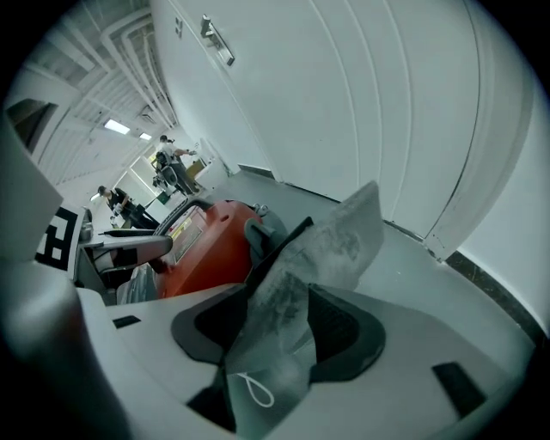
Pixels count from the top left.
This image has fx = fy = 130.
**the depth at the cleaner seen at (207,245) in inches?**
Its depth is about 5.2 in.

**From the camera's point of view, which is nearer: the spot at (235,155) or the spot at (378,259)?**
The spot at (378,259) is closer.

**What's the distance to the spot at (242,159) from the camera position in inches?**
About 53.2 in.

